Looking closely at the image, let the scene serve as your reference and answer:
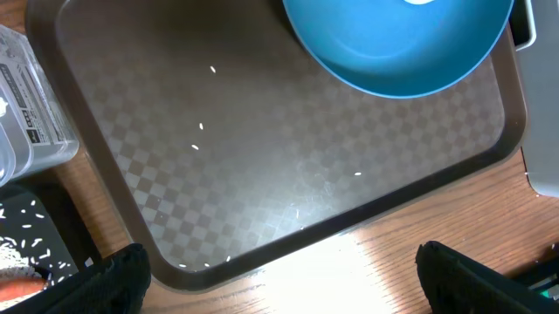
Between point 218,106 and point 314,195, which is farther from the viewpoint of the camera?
point 314,195

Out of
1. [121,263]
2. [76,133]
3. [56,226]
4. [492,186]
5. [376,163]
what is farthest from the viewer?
[492,186]

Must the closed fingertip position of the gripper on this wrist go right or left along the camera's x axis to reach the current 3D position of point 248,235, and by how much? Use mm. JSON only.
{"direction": "left", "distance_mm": 32}

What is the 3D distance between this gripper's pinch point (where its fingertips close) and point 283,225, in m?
0.192

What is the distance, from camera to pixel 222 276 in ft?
0.903

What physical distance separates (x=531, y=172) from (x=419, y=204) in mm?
134

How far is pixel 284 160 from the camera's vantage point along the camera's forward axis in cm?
27.6

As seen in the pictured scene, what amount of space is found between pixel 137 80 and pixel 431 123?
0.288 metres

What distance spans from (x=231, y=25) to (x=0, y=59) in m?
0.167

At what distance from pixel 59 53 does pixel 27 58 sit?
0.026 metres

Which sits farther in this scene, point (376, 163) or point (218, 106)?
point (376, 163)

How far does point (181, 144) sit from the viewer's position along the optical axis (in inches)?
10.33

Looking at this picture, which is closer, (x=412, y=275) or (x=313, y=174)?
(x=313, y=174)

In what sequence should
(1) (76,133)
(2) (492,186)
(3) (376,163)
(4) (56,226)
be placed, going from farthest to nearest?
(2) (492,186)
(3) (376,163)
(1) (76,133)
(4) (56,226)

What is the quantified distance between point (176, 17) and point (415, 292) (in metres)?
0.372

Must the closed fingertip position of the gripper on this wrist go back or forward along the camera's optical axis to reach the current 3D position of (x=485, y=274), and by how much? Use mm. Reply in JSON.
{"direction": "back", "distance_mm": 28}

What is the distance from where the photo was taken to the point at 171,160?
0.263 m

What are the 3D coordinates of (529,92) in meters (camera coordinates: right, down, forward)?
(0.250, -0.065, 0.283)

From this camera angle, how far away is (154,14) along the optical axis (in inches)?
9.72

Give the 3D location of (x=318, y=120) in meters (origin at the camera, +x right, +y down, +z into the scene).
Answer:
(0.035, -0.036, 0.276)

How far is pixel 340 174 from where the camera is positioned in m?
0.285

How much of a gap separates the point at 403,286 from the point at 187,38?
13.26 inches

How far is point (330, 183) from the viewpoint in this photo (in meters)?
0.285

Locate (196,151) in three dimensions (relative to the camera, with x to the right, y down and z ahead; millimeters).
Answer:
(-80, -6, 265)

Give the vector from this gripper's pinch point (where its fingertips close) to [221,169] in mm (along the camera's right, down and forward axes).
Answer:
(-56, -22, 174)

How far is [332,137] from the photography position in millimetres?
279

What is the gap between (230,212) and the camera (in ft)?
0.904
